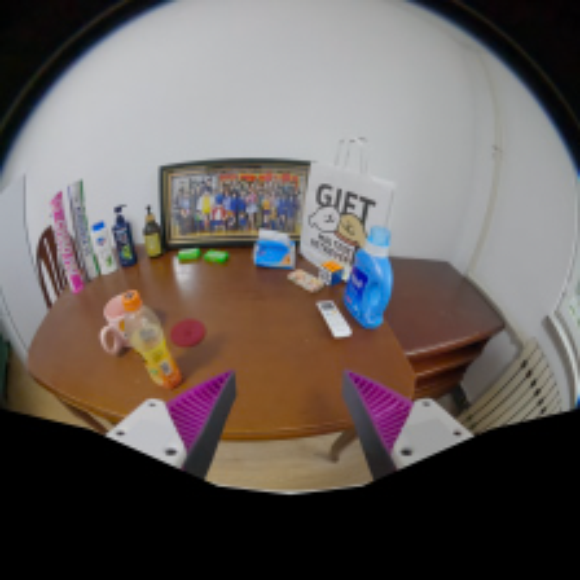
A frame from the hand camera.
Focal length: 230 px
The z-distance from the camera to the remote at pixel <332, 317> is 572 mm.
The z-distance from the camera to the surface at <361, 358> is 483 mm.
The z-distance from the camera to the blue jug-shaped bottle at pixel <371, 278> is 516 mm.
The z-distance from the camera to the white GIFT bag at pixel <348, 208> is 637 mm.
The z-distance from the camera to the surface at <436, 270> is 1060 mm.
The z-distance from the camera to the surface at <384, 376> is 442 mm.
